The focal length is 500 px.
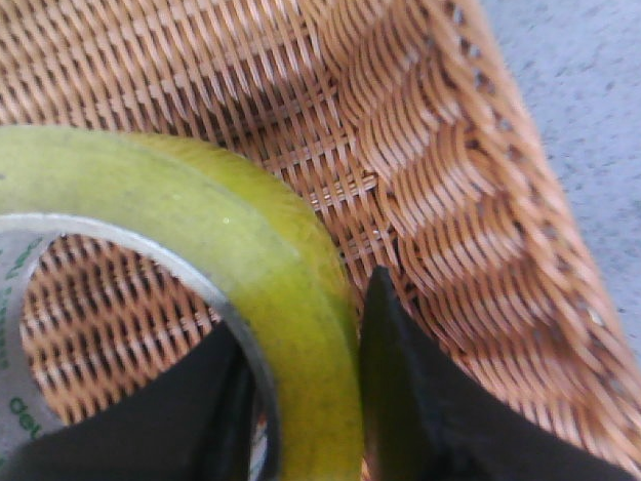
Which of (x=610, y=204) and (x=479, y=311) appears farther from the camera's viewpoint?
(x=610, y=204)

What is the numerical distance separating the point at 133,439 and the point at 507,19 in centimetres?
20.7

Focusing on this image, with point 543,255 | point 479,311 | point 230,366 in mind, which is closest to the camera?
point 230,366

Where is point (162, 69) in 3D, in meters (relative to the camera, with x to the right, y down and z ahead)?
(-0.062, -0.067, 0.196)

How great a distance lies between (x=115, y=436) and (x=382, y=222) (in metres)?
0.137

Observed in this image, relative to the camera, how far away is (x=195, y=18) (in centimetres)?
19.6

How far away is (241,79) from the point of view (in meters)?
0.193

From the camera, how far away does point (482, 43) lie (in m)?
0.137

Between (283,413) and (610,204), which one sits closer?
(283,413)

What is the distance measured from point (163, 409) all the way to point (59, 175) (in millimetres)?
43

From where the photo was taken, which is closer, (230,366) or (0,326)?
(230,366)

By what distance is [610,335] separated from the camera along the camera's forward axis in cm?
13.4

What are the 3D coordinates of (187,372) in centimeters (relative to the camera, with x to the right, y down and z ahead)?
(-2.2, 2.2, 8.6)

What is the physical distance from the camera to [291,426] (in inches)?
3.86

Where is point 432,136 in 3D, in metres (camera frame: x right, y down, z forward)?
(0.035, -0.032, 0.156)

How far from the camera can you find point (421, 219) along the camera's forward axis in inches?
6.88

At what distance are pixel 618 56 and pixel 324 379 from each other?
0.188 meters

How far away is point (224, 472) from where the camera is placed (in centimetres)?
7.7

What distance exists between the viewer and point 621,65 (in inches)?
7.92

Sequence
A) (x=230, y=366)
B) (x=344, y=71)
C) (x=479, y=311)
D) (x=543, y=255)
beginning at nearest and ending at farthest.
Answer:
(x=230, y=366)
(x=543, y=255)
(x=479, y=311)
(x=344, y=71)

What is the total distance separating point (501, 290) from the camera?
0.505 feet

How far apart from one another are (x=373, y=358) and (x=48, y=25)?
186 mm

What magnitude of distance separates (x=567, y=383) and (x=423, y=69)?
3.91 inches
